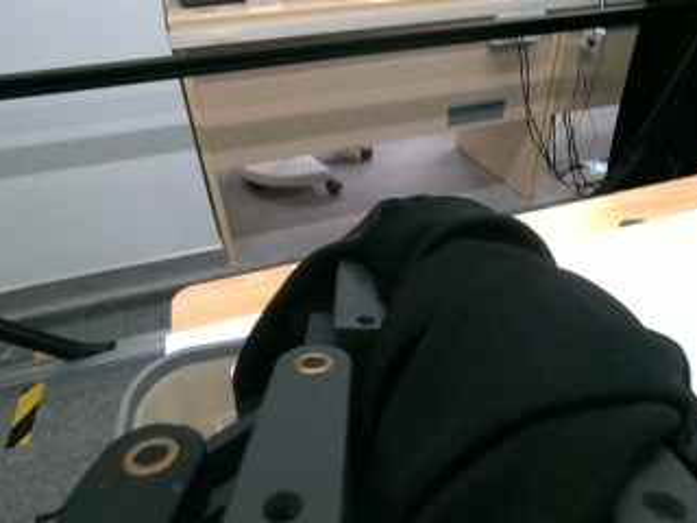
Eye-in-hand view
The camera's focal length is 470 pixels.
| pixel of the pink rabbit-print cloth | not visible |
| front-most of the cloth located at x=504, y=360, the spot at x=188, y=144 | the cloth located at x=504, y=360 |
